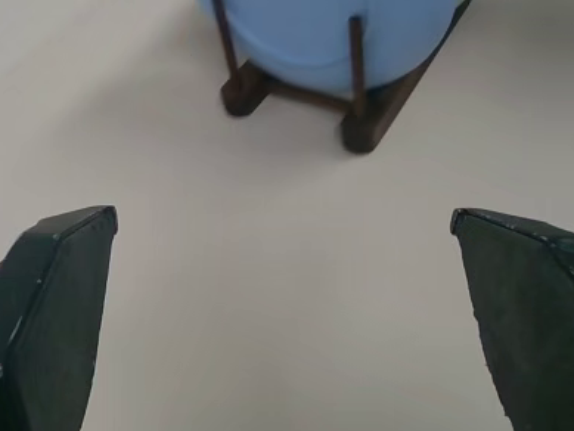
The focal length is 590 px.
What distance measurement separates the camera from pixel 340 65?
0.339 meters

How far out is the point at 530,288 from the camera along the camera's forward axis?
0.272 ft

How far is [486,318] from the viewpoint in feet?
0.318

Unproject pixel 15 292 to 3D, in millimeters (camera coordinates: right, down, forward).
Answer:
(-32, 9, 65)

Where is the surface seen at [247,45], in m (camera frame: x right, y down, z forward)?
(-0.026, -0.108, 0.360)

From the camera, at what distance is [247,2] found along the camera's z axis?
0.334 metres

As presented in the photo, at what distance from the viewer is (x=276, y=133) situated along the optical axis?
390mm

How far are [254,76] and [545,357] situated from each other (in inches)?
13.73

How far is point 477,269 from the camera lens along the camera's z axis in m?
0.100

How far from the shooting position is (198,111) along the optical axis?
0.412 m

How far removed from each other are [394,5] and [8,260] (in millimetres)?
267

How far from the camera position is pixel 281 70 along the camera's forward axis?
36.7 centimetres

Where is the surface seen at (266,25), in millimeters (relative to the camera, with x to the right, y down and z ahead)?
(-13, -114, 341)

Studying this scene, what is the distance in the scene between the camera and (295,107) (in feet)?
1.330
